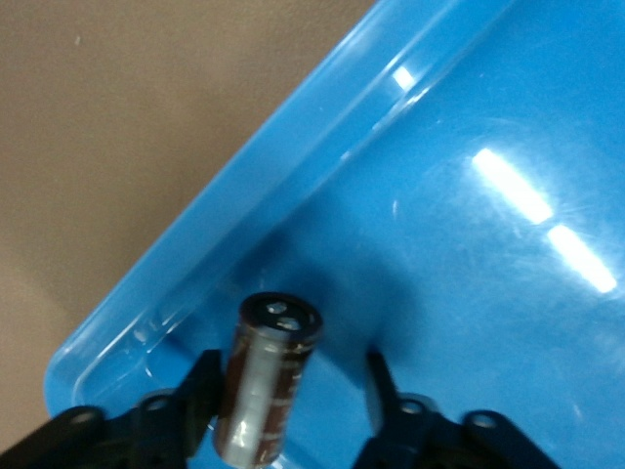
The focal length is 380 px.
the camera and pixel x=243, y=424 less than 20cm apart? (yes/no) Answer: yes
For my depth test, please say which of pixel x=65, y=56 and pixel x=35, y=265 is the farther object. Answer: pixel x=35, y=265
What's the as-the-crow-flies distance from pixel x=65, y=56 to pixel x=141, y=254? Answer: ~7.3cm
How far would I have to move to get from pixel x=222, y=432 to pixel x=35, y=265 in a straight line? Answer: ~10.5cm
Estimate the camera's range to pixel x=141, y=254. Answer: ~14.9cm
Give an estimate of the distance between pixel x=77, y=403 and pixel x=243, y=424. Answer: ~6.5cm
